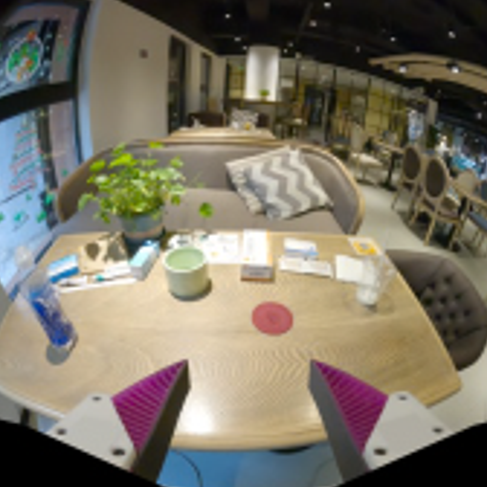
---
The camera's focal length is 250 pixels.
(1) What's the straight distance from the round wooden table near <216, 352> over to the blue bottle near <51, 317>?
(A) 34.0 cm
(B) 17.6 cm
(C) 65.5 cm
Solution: (A)
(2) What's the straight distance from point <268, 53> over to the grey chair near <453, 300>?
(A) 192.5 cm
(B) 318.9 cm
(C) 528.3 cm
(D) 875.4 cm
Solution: (C)
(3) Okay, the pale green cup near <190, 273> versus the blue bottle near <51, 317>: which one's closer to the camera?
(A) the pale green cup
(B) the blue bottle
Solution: (B)
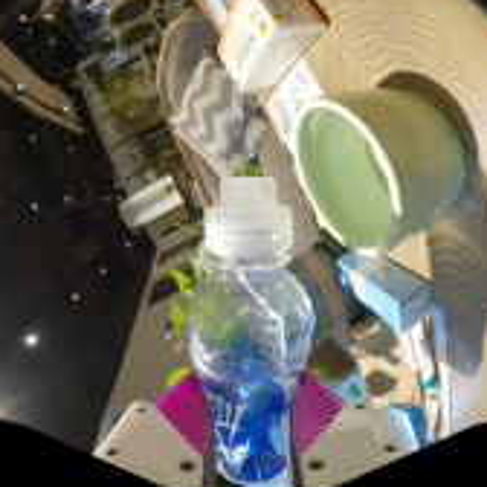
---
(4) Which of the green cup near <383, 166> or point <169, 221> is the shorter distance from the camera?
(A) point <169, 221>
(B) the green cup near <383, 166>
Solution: (B)
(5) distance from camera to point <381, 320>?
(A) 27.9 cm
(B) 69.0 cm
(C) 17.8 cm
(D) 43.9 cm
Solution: (A)
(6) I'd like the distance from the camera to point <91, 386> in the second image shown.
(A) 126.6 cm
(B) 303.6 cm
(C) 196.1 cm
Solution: (C)
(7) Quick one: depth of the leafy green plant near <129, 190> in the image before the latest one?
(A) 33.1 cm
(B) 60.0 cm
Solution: (B)
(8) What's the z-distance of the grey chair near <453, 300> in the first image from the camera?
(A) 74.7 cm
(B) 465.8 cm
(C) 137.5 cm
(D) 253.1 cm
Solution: (A)
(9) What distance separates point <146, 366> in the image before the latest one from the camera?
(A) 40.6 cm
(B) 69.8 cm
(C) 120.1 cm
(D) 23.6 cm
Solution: (A)
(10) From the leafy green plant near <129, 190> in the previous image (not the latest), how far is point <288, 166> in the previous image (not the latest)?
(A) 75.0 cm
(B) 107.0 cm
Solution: (B)
